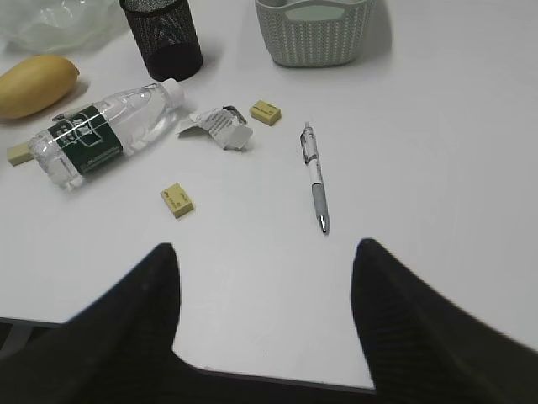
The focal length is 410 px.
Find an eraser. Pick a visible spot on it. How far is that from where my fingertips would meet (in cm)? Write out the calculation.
Where the fingertips would meet: at (266, 273), depth ≈ 12.1 cm
Eraser: at (178, 200), depth ≈ 41.8 cm
Ahead = object depth − fingertip depth = 41.8 − 12.1 = 29.7 cm
Right of the fingertips ≈ -9.2 cm
Down from the fingertips ≈ -1.1 cm
Total distance = √(ahead² + right² + down²) = √(29.7² + (-9.2)² + (-1.1)²) = 31.1 cm
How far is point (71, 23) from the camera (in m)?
0.655
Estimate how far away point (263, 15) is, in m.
0.488
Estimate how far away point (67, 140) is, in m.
0.427
